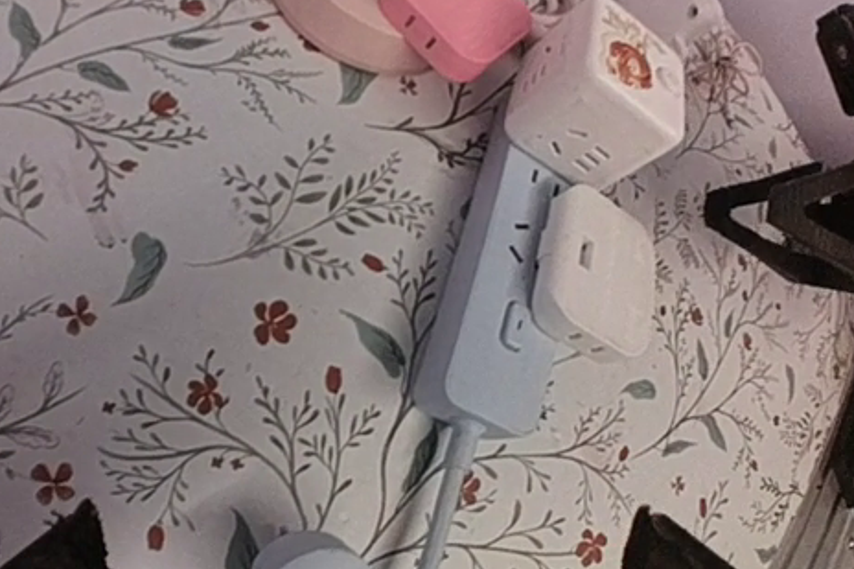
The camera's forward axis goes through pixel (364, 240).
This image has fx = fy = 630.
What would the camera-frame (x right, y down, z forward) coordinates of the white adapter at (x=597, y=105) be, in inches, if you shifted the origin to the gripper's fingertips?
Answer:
(3.4, -4.0, 5.0)
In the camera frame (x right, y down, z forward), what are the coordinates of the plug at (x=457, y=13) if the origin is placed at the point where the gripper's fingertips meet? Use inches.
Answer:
(1.5, -5.8, 6.2)
